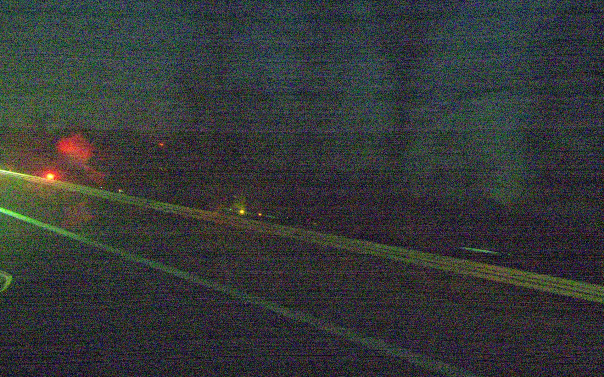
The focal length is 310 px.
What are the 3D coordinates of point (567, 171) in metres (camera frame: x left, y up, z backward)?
(-10.88, 1.00, -12.76)

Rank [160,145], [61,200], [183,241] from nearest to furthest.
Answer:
1. [183,241]
2. [61,200]
3. [160,145]

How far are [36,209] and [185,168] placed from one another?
931 cm

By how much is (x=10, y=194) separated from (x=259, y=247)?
11.7 metres

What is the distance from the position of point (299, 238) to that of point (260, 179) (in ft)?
38.8

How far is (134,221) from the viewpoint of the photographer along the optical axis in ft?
32.3

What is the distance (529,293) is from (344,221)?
10361 millimetres

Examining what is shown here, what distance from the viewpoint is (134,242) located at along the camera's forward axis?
7.08 meters

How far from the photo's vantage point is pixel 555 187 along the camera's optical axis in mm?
12014

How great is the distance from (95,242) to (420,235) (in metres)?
10.5

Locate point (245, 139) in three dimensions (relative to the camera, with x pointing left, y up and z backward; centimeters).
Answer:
(395, 377, -2129)

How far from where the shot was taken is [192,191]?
58.4ft

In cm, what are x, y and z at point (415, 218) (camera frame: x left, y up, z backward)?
(-443, -80, -1227)

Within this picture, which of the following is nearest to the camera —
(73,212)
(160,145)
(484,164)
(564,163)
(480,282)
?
(480,282)

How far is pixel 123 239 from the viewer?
7.18m

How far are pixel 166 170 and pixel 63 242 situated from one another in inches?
475

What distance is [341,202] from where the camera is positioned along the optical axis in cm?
1548

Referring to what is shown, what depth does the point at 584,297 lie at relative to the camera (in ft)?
18.4

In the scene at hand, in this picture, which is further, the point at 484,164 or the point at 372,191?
the point at 484,164

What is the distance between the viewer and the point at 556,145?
15041 mm

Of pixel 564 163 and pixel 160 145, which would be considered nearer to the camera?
pixel 564 163

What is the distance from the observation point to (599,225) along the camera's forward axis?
45.8ft

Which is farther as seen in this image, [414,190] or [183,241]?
[414,190]
